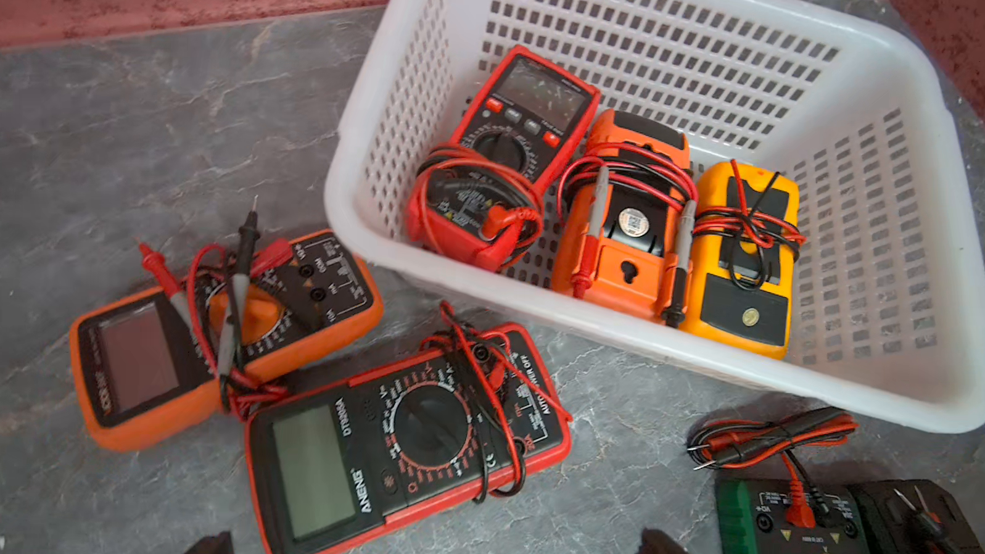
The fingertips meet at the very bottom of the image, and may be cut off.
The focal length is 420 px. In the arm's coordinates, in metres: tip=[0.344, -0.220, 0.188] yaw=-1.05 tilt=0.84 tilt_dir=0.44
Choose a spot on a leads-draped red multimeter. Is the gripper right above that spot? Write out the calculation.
Leads-draped red multimeter: pixel (364, 455)
Going straight down, the gripper lands at: (408, 517)
Error right in the image ≈ -0.026 m
Error up in the image ≈ 0.030 m
Image right, in the arm's axes = (cos(yaw), sin(yaw)) = (cos(-1.05), sin(-1.05)) = (0.498, -0.867)
Image up, in the arm's axes = (-sin(yaw), cos(yaw)) = (0.867, 0.498)
Move = error right × image right + error up × image up = -0.026 × (0.498, -0.867) + 0.030 × (0.867, 0.498) = (0.013, 0.037) m
Goal = tip + move = (0.344, -0.220) + (0.013, 0.037) = (0.357, -0.183) m
Distance to move = √(0.013² + 0.037²) = 0.039 m
Lined up (within 0.02 m)? 0.039 ≥ 0.02, so no
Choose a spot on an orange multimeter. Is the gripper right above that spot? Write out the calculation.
Orange multimeter: pixel (145, 384)
Going straight down, the gripper lands at: (408, 517)
Error right in the image ≈ -0.146 m
Error up in the image ≈ 0.064 m
Image right, in the arm's axes = (cos(yaw), sin(yaw)) = (cos(-1.05), sin(-1.05)) = (0.498, -0.867)
Image up, in the arm's axes = (-sin(yaw), cos(yaw)) = (0.867, 0.498)
Move = error right × image right + error up × image up = -0.146 × (0.498, -0.867) + 0.064 × (0.867, 0.498) = (-0.017, 0.158) m
Goal = tip + move = (0.344, -0.220) + (-0.017, 0.158) = (0.327, -0.062) m
Distance to move = √((-0.017)² + 0.158²) = 0.159 m
Lined up (within 0.02 m)? 0.159 ≥ 0.02, so no
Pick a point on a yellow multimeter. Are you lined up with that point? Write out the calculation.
Yellow multimeter: pixel (746, 245)
Going straight down, the gripper lands at: (408, 517)
Error right in the image ≈ 0.233 m
Error up in the image ≈ 0.161 m
Image right, in the arm's axes = (cos(yaw), sin(yaw)) = (cos(-1.05), sin(-1.05)) = (0.498, -0.867)
Image up, in the arm's axes = (-sin(yaw), cos(yaw)) = (0.867, 0.498)
Move = error right × image right + error up × image up = 0.233 × (0.498, -0.867) + 0.161 × (0.867, 0.498) = (0.256, -0.122) m
Goal = tip + move = (0.344, -0.220) + (0.256, -0.122) = (0.600, -0.342) m
Distance to move = √(0.256² + (-0.122)²) = 0.284 m
Lined up (within 0.02 m)? 0.284 ≥ 0.02, so no
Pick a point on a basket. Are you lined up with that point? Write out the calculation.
Basket: pixel (791, 87)
Going straight down, the gripper lands at: (408, 517)
Error right in the image ≈ 0.282 m
Error up in the image ≈ 0.275 m
Image right, in the arm's axes = (cos(yaw), sin(yaw)) = (cos(-1.05), sin(-1.05)) = (0.498, -0.867)
Image up, in the arm's axes = (-sin(yaw), cos(yaw)) = (0.867, 0.498)
Move = error right × image right + error up × image up = 0.282 × (0.498, -0.867) + 0.275 × (0.867, 0.498) = (0.379, -0.108) m
Goal = tip + move = (0.344, -0.220) + (0.379, -0.108) = (0.723, -0.328) m
Distance to move = √(0.379² + (-0.108)²) = 0.394 m
Lined up (within 0.02 m)? 0.394 ≥ 0.02, so no
